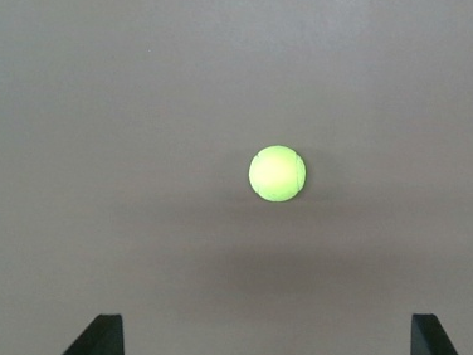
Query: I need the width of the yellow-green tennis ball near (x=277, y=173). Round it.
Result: 6 cm
